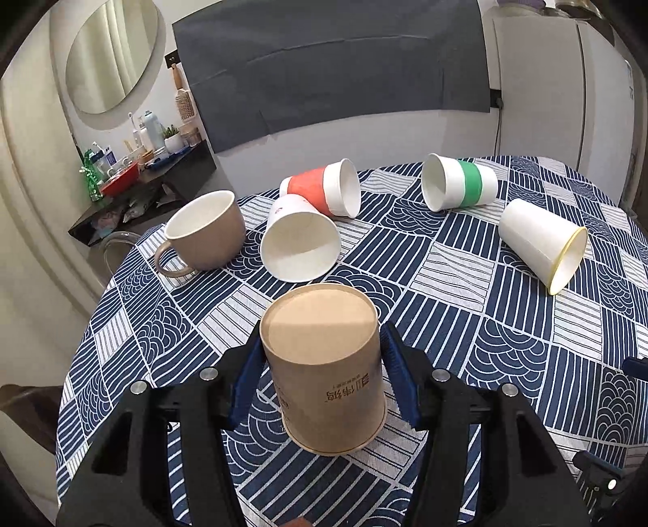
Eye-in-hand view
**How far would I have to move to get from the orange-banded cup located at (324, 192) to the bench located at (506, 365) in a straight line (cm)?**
25.4 cm

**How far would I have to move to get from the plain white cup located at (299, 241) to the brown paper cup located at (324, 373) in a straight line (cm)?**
16.9 cm

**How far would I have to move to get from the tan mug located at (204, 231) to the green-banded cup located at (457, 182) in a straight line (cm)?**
28.7 cm

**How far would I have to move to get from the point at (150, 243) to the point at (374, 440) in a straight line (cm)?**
47.4 cm

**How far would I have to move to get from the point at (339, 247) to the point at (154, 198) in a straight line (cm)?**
81.0 cm

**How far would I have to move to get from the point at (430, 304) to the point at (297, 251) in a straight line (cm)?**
13.6 cm

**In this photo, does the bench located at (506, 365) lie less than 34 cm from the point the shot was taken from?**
Yes

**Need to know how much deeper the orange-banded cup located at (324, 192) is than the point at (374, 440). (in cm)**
15.0 cm

